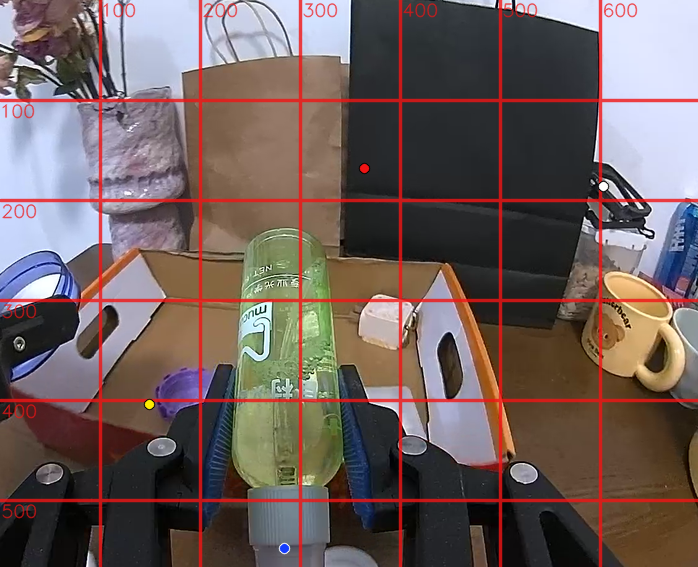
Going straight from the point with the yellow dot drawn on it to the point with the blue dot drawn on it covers 244 mm.
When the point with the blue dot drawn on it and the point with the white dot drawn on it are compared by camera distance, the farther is the point with the white dot drawn on it.
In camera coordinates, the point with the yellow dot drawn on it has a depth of 265 mm.
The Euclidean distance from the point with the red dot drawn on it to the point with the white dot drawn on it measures 258 mm.
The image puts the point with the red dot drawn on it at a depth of 349 mm.
